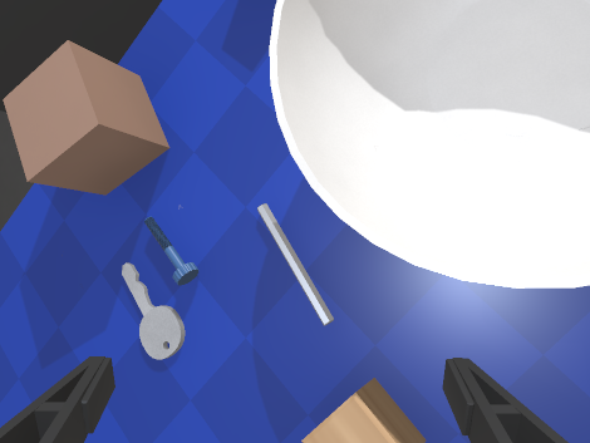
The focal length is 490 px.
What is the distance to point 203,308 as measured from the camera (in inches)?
9.32

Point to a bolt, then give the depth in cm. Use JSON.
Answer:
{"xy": [183, 270], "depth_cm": 23.0}

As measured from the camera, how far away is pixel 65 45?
8.75 inches

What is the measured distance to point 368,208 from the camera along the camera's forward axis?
0.165 metres

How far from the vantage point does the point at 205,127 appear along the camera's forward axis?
0.245 m

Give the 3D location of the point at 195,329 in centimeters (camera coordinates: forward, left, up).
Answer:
(23.8, 4.8, -5.2)

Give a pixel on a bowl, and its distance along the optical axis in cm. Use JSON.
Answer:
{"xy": [492, 82], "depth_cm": 18.7}

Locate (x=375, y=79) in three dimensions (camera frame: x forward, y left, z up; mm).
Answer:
(198, -33, 58)

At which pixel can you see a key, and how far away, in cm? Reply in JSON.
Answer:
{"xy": [155, 319], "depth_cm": 24.4}

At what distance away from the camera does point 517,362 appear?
181 millimetres

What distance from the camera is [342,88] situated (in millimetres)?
191

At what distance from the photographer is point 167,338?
0.787 feet

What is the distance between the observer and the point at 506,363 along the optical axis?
0.182 metres
